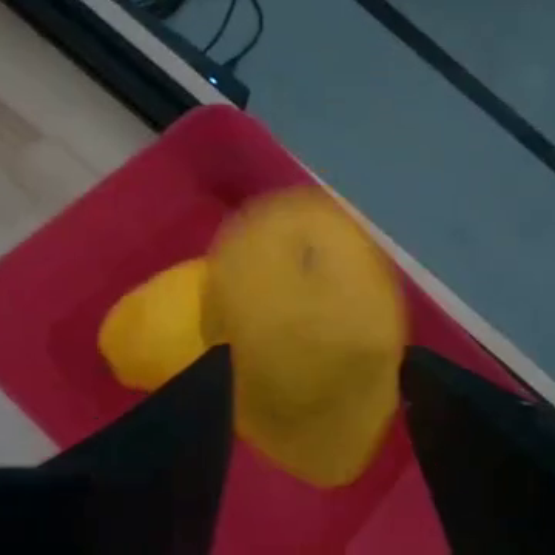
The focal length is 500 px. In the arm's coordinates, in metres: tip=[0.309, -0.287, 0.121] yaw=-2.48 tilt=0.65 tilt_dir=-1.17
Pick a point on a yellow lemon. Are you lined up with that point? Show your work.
Yellow lemon: pixel (304, 290)
Going straight down, the gripper lands at: (309, 370)
Offset right in the image ≈ -0.002 m
Offset up in the image ≈ 0.019 m
Image right, in the arm's axes = (cos(yaw), sin(yaw)) = (cos(-2.48), sin(-2.48)) = (-0.789, -0.614)
Image up, in the arm's axes = (-sin(yaw), cos(yaw)) = (0.614, -0.789)
Move = offset right * image right + offset up * image up = -0.002 * (-0.789, -0.614) + 0.019 * (0.614, -0.789) = (0.013, -0.014) m
Goal = tip + move = (0.309, -0.287) + (0.013, -0.014) = (0.322, -0.301) m
Length of the move = sqrt(0.013^2 + (-0.014)^2) = 0.019 m
Lined up (within 0.02 m)? 0.019 < 0.02, so yes
